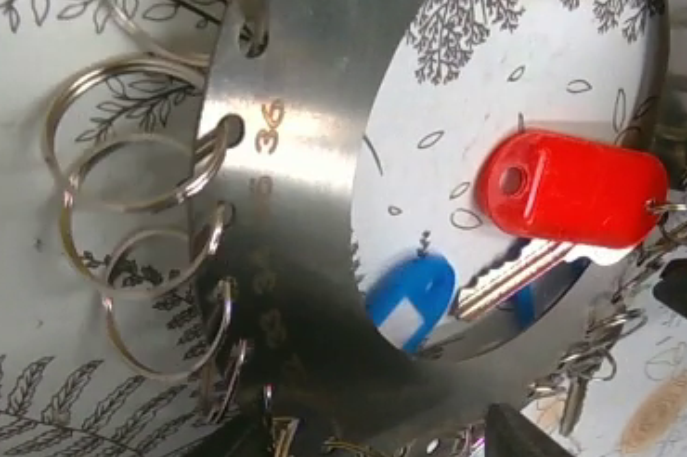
To get rid of the red key located at <561, 188> with a single half-width crop, which side should I cut away, left or right?
Answer: right
Which of the red key located at <561, 188> or the blue tag located at <413, 296> leaves more empty space between itself and the bottom of the image?
Answer: the red key
Would tapping the red key located at <561, 188> from the right move it closer to the middle of the image?
Answer: yes
